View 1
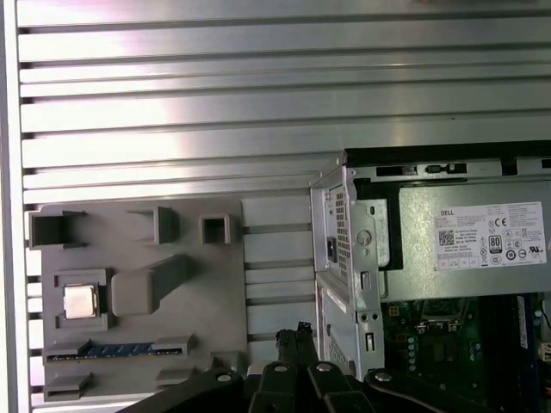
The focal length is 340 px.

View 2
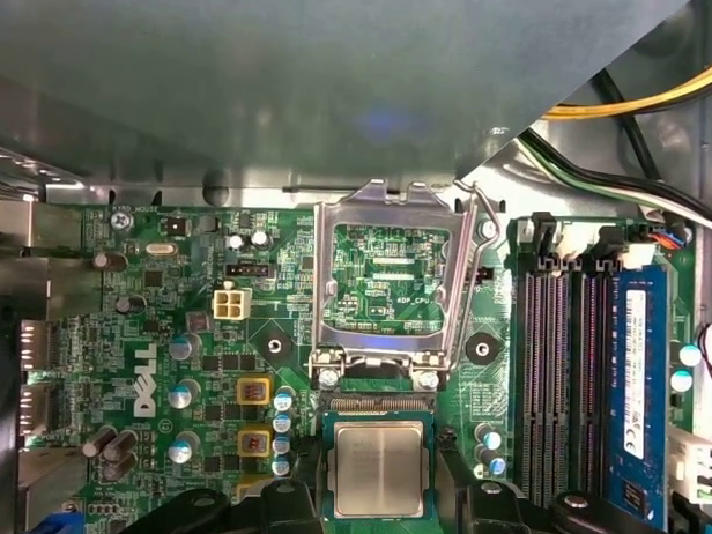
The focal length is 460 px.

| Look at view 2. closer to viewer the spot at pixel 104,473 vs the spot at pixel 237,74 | spot at pixel 237,74 |
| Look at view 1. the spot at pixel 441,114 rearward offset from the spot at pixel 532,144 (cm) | 17.4 |
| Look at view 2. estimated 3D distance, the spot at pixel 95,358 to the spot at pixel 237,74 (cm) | 13.2 |
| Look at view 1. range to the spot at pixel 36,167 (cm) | 37.9 |
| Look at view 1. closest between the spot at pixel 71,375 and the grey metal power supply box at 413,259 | grey metal power supply box at 413,259 |
